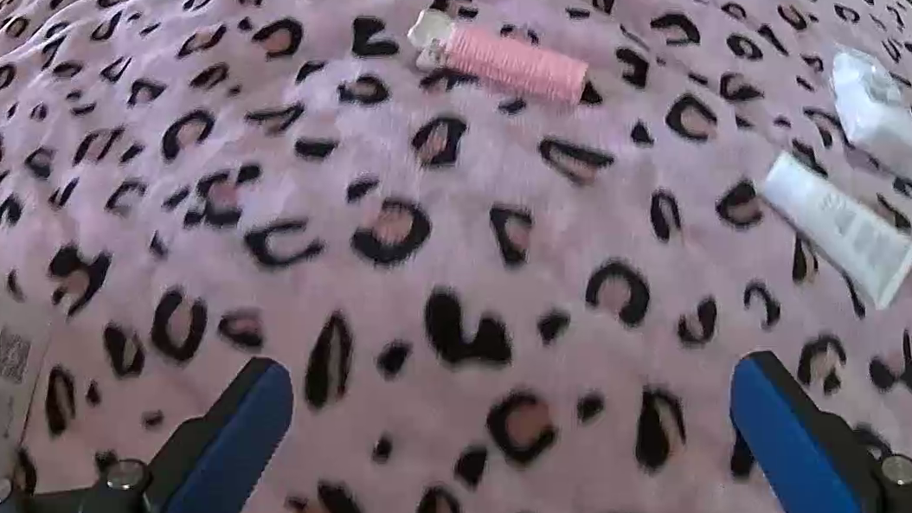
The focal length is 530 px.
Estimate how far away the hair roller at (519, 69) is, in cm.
30.8
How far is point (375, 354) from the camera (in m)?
0.212
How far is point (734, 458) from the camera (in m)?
0.208
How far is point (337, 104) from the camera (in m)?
0.289
